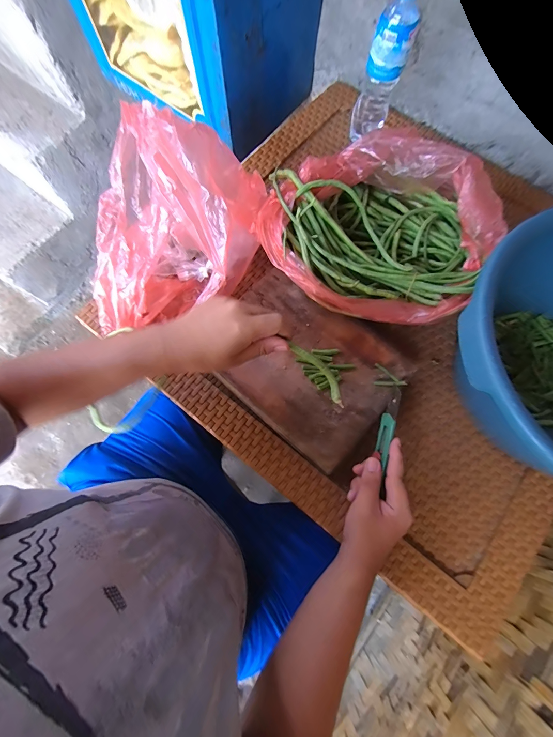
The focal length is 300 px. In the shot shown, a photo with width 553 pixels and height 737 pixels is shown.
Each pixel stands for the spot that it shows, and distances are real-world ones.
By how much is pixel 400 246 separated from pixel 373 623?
1038 mm

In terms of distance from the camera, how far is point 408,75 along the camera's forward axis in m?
0.646

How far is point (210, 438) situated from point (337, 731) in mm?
824

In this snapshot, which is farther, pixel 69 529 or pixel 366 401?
pixel 366 401

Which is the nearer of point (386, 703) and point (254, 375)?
point (254, 375)

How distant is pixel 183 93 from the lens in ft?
2.198

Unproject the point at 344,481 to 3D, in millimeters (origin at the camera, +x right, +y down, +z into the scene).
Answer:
(103, 171, 459)

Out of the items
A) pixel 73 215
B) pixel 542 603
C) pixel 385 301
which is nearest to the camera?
pixel 385 301

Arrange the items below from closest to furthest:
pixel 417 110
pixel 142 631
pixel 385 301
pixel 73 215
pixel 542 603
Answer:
pixel 142 631, pixel 385 301, pixel 542 603, pixel 417 110, pixel 73 215

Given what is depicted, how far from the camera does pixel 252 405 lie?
0.460 metres

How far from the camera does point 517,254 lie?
15.36 inches

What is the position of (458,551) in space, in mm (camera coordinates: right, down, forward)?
(263, 266, 441)

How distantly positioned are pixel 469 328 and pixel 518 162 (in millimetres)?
562

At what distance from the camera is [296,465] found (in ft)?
1.519

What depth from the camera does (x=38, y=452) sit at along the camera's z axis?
3.813 ft

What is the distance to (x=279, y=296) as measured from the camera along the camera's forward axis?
51.6cm

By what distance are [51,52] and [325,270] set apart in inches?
41.39

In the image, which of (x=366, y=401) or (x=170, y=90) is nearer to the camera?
(x=366, y=401)

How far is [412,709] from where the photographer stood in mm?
608

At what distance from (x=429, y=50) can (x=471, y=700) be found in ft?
3.891

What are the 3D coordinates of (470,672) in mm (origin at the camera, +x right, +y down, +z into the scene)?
(347, 543, 544)

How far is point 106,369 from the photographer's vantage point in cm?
35.1

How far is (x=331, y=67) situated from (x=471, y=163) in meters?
0.577
